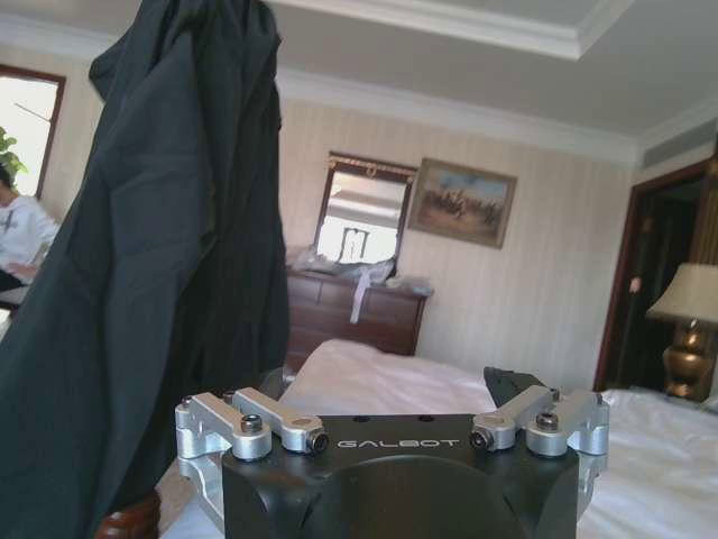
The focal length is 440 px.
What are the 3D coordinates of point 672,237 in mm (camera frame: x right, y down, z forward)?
(2516, -307, 3545)

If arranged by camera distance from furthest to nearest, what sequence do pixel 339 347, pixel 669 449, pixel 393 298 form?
pixel 393 298 → pixel 339 347 → pixel 669 449

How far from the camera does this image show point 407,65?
327.3 cm

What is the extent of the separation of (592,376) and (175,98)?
4.028 m

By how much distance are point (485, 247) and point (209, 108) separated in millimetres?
3430

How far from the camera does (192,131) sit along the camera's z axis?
1.625 ft

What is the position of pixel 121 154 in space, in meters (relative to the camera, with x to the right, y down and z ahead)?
(-0.259, -0.131, 0.477)

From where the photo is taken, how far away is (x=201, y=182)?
50.4 centimetres

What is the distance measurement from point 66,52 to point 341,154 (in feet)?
8.367

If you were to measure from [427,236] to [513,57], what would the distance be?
1.459 m

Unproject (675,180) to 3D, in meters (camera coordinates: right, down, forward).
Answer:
(2.263, -0.684, 3.154)

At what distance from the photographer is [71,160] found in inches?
148.60

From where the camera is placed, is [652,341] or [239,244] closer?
[239,244]

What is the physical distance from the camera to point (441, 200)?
12.277ft

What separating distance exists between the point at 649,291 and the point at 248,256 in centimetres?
379.0

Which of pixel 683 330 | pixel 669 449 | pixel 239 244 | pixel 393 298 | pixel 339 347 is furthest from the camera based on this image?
pixel 393 298

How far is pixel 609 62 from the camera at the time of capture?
274.7 centimetres

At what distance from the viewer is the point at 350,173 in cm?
371.1

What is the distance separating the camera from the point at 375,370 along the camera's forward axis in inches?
56.14

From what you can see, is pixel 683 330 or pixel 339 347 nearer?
pixel 339 347

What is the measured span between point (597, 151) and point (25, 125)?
4959 millimetres

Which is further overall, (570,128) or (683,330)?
(570,128)

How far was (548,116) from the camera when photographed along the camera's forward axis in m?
3.645
